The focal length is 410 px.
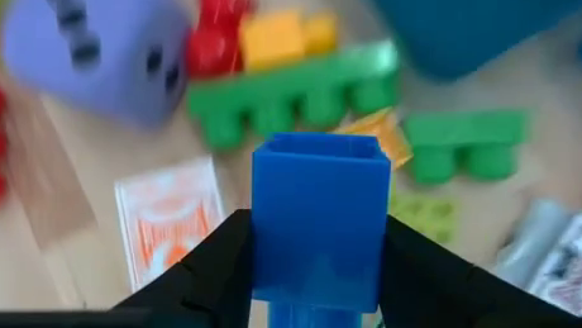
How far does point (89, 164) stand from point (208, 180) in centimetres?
9.4

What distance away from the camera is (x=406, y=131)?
0.769 ft

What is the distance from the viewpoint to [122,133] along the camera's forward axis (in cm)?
28.1

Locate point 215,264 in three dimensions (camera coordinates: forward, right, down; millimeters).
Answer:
(74, -14, 18)

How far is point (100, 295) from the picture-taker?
26.8 cm

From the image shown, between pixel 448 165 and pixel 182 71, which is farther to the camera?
pixel 182 71

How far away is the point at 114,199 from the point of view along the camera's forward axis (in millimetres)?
276

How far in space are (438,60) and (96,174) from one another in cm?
24.0

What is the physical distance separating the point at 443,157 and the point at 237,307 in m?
0.18

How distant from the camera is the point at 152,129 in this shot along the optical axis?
0.28m

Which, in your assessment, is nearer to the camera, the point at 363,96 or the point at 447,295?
the point at 447,295

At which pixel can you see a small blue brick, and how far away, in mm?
(319, 239), 94 mm

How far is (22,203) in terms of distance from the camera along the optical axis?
28.2cm

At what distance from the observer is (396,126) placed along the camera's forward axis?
0.862 feet

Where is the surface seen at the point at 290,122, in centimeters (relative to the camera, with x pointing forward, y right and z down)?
(24.9, -0.1, -2.5)

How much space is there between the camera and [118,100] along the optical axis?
21.4cm

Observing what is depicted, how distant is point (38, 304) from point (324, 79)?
241mm

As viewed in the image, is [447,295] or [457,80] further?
[457,80]
